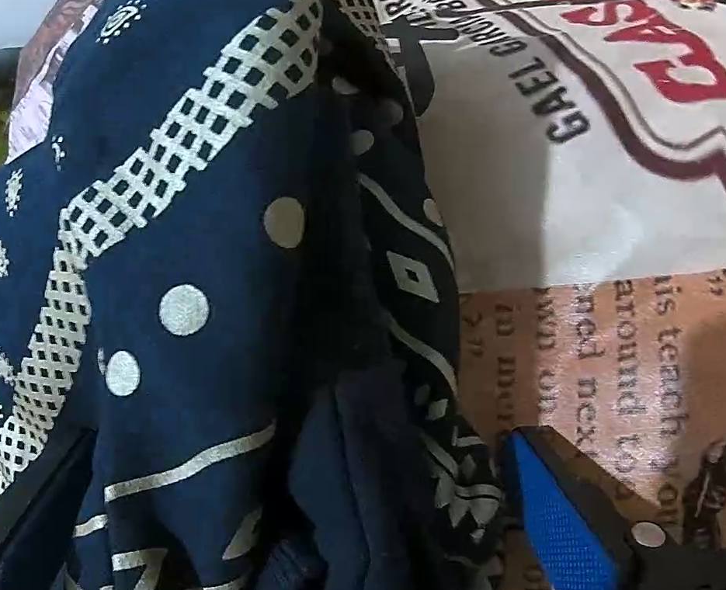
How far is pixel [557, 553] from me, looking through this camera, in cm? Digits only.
7.9
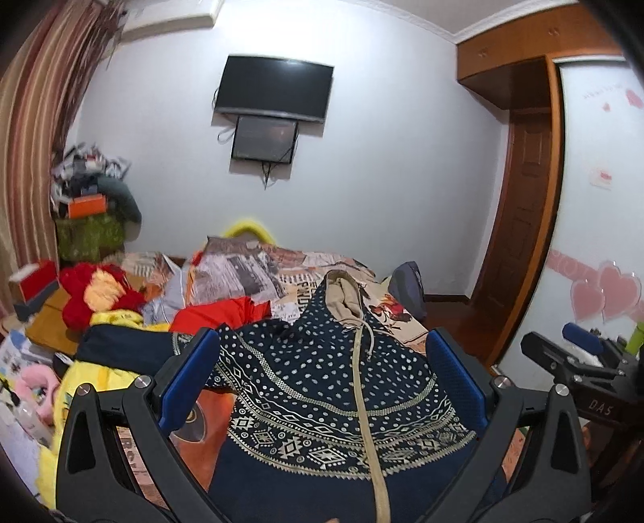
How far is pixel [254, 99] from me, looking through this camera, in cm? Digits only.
127.0
